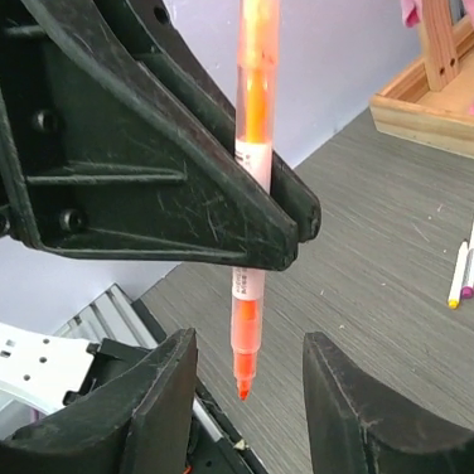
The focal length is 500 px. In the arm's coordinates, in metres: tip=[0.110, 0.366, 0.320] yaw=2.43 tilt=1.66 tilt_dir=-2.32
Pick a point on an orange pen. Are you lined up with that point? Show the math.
Orange pen: at (257, 52)
Where the gripper would land if lowered vertically: below the image
Offset right in the image ≈ 0.033 m
Offset up in the image ≈ 0.030 m
Image right, in the arm's axes = (cos(yaw), sin(yaw)) = (cos(2.43), sin(2.43)) = (-0.757, 0.653)
Image up, in the arm's axes = (-sin(yaw), cos(yaw)) = (-0.653, -0.757)
Move = offset right × image right + offset up × image up = 0.033 × (-0.757, 0.653) + 0.030 × (-0.653, -0.757) = (-0.045, -0.001) m
Target = tip + move = (0.110, 0.366) + (-0.045, -0.001) = (0.065, 0.365) m
Distance to move = √((-0.045)² + (-0.001)²) = 0.045 m
Lined up (within 0.02 m)? 0.045 ≥ 0.02, so no
